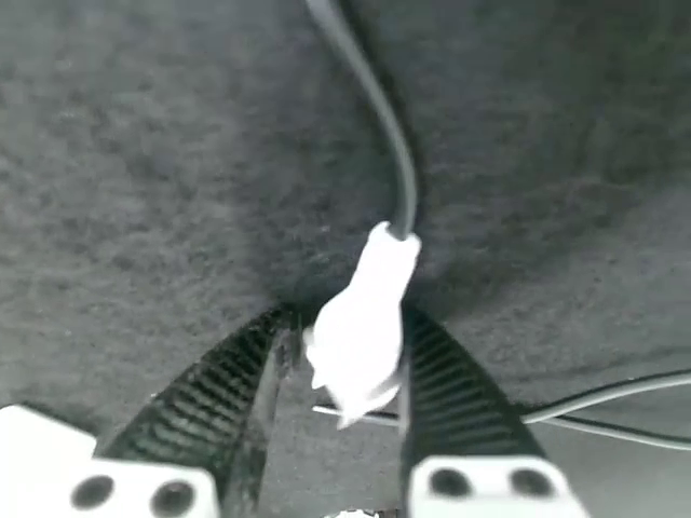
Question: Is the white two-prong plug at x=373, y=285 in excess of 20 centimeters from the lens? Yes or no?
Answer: No

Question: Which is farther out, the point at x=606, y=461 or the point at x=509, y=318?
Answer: point at x=606, y=461

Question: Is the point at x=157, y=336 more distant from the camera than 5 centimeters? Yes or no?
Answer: Yes

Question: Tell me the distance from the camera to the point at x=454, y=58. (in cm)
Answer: 6.8

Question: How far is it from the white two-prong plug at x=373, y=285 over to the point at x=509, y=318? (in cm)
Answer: 4.0

